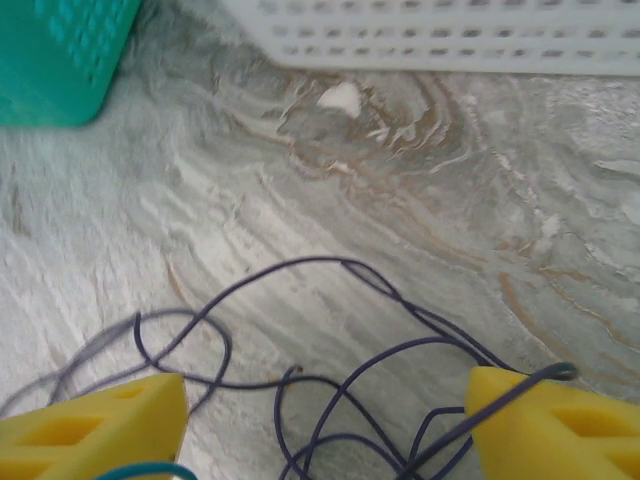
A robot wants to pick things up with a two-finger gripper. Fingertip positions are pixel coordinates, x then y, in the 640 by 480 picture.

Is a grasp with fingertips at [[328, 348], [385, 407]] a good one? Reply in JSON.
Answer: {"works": true}

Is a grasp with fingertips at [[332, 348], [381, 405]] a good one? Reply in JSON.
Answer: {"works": true}

